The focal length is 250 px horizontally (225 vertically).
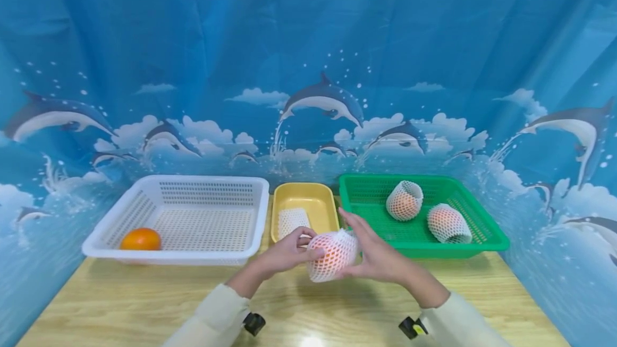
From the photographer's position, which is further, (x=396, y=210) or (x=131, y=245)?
(x=396, y=210)

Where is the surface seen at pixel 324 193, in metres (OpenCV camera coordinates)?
(0.045, 0.065, 0.739)

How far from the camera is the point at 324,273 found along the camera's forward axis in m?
0.45

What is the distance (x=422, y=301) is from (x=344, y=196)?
318mm

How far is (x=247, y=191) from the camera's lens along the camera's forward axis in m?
0.71

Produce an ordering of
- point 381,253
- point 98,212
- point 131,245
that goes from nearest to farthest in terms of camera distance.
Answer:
1. point 381,253
2. point 131,245
3. point 98,212

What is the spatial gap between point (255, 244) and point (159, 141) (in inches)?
15.13

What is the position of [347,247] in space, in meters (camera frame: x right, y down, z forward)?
(0.067, 0.142, 0.445)

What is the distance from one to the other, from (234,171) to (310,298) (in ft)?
1.32

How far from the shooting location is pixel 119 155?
62.1 centimetres

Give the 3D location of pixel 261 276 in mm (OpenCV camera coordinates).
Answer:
(-77, 187, 415)

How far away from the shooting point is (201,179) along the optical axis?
691mm

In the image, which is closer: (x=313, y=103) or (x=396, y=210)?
(x=313, y=103)

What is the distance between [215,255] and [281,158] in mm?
310

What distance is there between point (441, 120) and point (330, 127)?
10.52 inches

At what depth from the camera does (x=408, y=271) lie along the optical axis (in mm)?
399

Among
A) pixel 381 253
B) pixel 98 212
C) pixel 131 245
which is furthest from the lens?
pixel 98 212

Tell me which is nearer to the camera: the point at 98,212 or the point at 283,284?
the point at 283,284

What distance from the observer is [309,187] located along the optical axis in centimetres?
73.4

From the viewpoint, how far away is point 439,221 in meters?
0.66

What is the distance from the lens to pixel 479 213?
0.65 metres

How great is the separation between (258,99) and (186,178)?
1.094 ft

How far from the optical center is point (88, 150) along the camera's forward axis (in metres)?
0.58
